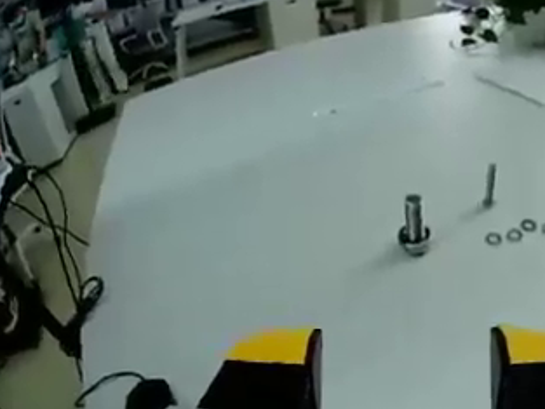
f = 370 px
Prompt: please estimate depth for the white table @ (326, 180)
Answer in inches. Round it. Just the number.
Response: 21

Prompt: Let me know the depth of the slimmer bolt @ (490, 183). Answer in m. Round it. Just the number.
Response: 0.37

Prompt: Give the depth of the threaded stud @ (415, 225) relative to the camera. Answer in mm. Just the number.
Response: 354

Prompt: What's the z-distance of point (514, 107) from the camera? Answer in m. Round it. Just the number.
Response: 0.55

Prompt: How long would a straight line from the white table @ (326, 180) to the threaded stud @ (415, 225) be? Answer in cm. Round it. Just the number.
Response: 19

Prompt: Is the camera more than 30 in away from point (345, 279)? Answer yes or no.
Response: no

